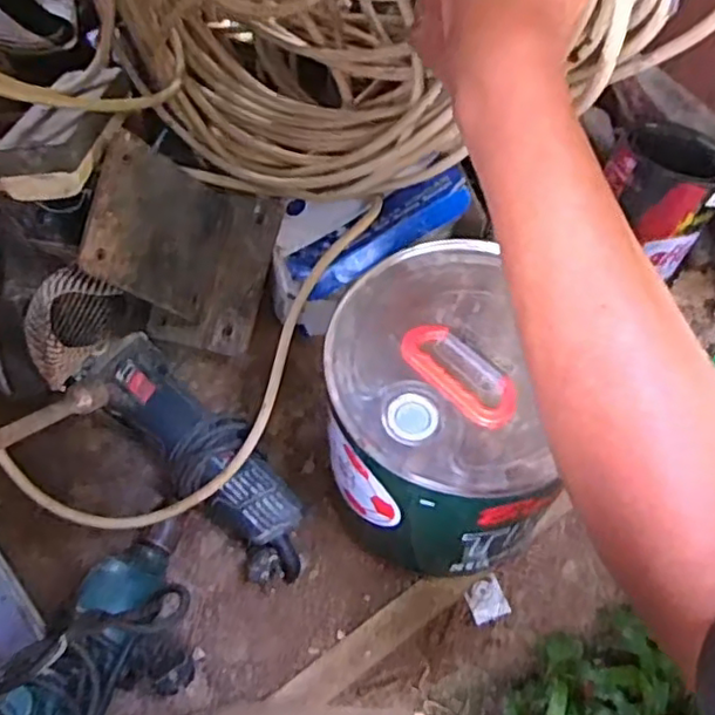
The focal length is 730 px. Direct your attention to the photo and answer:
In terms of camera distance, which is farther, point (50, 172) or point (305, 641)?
point (305, 641)

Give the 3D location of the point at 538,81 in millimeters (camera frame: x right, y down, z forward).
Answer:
(77, -118, 330)

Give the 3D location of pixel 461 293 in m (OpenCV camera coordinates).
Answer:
(0.069, -0.043, 0.507)

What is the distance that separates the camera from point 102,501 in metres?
0.637

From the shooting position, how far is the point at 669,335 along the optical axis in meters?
0.313

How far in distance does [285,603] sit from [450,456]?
0.761 feet

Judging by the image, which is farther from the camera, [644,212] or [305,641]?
[644,212]

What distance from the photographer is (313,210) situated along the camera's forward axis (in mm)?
669

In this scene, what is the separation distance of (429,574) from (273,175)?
37.2 cm

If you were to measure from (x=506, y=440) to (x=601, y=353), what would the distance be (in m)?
0.152

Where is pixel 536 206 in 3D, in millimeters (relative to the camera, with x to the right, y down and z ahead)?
(75, -64, 322)

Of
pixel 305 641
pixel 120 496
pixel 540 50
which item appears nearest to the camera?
pixel 540 50

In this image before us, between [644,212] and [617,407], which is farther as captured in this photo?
[644,212]

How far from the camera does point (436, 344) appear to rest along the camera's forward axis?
19.20 inches

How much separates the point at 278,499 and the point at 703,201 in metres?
0.428

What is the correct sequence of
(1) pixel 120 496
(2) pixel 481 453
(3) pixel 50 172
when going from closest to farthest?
(2) pixel 481 453, (3) pixel 50 172, (1) pixel 120 496

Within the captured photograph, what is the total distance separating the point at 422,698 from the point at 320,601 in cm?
11.1

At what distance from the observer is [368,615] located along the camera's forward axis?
585mm

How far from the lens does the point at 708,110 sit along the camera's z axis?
68.4 cm

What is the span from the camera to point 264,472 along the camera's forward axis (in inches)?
23.08

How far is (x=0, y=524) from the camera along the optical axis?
602 mm

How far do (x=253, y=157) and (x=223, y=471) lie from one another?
0.942 feet

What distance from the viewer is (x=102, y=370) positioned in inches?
23.76
